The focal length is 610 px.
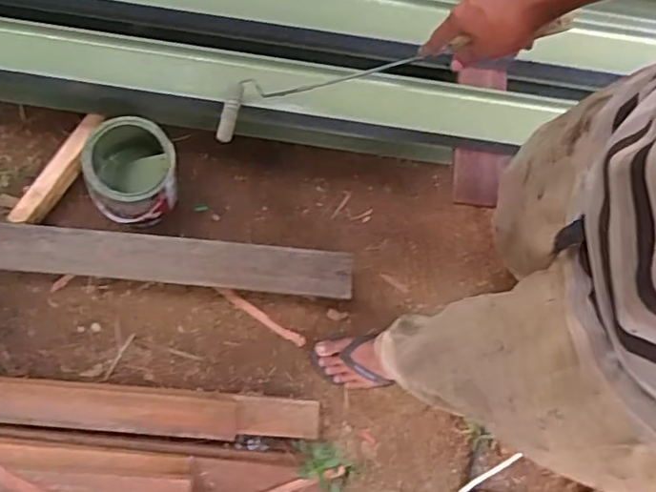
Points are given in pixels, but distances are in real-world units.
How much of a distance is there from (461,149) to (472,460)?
0.607 metres

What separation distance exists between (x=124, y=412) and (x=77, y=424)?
89 millimetres

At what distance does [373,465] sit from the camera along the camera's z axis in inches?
47.44

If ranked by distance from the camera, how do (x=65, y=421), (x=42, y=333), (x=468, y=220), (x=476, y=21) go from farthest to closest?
(x=468, y=220)
(x=42, y=333)
(x=65, y=421)
(x=476, y=21)

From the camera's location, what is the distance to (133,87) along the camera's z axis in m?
1.045

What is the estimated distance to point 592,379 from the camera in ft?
1.672

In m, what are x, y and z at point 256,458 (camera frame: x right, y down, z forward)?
(-0.130, 0.383, 1.089)

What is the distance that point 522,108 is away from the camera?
3.581 ft

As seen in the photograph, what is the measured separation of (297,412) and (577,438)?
2.139ft

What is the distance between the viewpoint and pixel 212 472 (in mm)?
1046

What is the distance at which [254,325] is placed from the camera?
1.263m

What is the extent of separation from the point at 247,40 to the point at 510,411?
0.818 metres

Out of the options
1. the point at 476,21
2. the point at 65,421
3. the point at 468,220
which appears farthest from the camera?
the point at 468,220

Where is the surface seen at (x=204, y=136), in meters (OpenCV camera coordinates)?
(-0.271, -0.240, 1.318)

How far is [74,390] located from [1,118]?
0.650 m

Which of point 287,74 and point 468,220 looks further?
point 468,220

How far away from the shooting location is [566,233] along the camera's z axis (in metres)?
0.536

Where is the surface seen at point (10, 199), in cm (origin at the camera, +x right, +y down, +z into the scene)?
(-68.9, -10.0, 128.1)

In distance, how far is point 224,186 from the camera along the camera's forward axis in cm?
133.1

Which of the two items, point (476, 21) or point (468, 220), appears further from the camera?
point (468, 220)

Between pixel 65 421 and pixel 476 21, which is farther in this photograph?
pixel 65 421

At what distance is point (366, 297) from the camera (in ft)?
4.214
